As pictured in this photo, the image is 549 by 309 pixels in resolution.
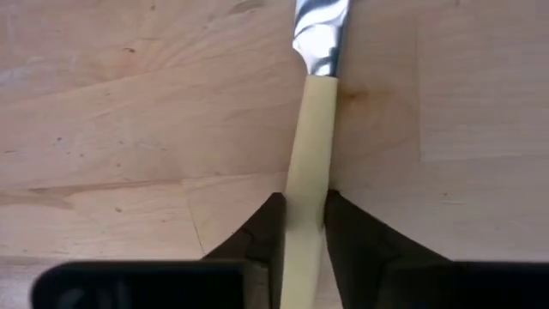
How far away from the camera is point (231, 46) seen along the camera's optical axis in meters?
0.084

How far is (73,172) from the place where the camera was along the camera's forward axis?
4.80 inches

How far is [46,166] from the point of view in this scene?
0.409ft

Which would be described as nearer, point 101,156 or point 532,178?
point 532,178

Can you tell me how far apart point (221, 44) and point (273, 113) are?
0.026 metres

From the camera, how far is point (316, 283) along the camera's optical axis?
4.17 inches

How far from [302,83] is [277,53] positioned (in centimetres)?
1.1

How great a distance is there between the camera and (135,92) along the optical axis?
0.099m

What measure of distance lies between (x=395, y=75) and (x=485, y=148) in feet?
0.101

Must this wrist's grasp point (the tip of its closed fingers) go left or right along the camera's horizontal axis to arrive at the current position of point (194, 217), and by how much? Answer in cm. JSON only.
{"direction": "left", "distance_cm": 4.4}

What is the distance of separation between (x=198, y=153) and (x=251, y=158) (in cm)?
2.1

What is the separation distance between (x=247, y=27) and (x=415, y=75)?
0.049m

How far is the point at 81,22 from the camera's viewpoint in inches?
3.73

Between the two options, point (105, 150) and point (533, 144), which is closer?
point (533, 144)

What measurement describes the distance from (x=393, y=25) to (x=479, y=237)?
6.7cm

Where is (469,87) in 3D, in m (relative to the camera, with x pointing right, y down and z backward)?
(0.049, -0.018, -0.069)

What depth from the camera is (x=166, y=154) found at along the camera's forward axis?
4.11 inches

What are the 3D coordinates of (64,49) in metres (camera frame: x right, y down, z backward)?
(-0.078, -0.040, -0.100)

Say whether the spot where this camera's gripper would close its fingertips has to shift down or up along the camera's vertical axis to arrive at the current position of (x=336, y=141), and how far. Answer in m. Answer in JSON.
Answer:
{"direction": "up", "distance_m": 0.023}

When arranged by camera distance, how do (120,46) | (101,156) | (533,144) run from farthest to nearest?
(101,156) > (120,46) > (533,144)

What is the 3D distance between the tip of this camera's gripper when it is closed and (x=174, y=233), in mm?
57

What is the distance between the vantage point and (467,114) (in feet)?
0.235

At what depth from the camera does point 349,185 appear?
89 mm

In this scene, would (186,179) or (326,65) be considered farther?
(186,179)

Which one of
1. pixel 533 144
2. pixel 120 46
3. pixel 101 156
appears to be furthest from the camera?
pixel 101 156

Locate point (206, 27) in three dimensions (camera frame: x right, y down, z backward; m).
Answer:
(-0.021, -0.039, -0.083)

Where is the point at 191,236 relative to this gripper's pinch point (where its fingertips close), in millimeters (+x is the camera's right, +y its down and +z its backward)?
(-46, 15, -6)
